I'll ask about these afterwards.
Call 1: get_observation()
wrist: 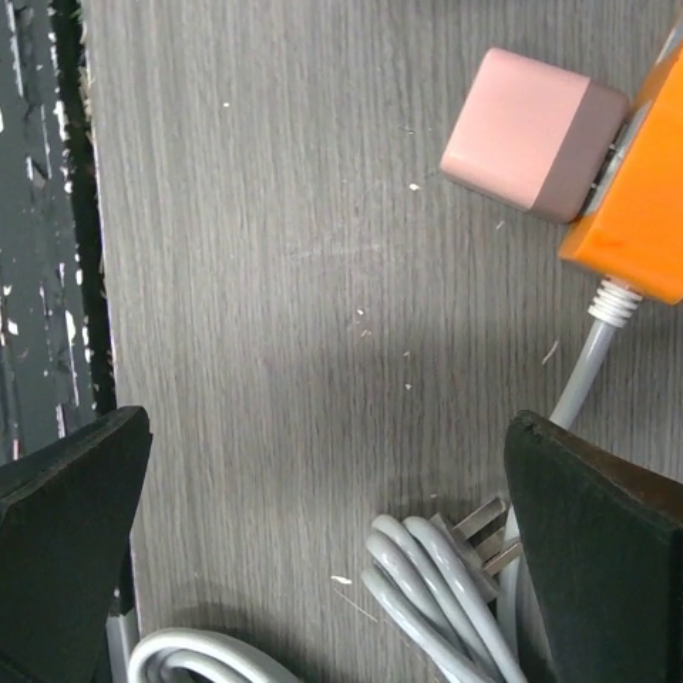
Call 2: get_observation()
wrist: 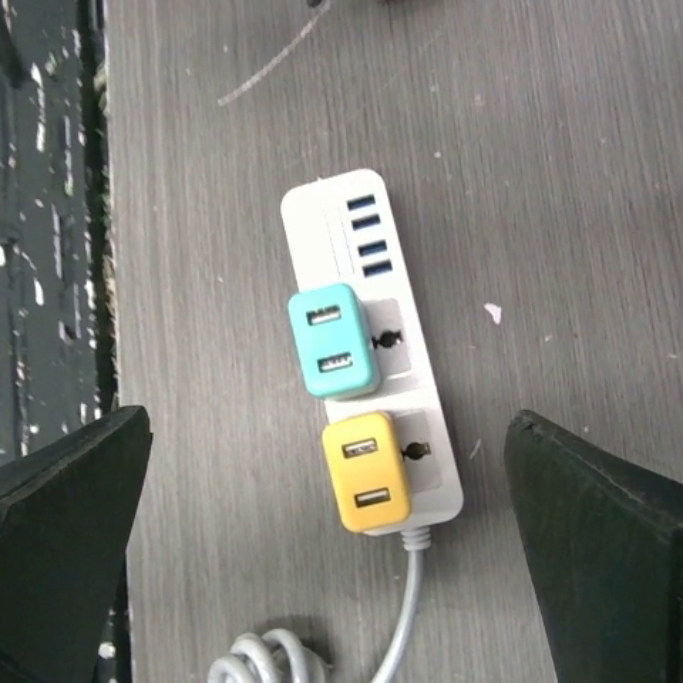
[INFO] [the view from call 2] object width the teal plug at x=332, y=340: 3cm.
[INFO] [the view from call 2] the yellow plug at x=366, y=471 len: 4cm.
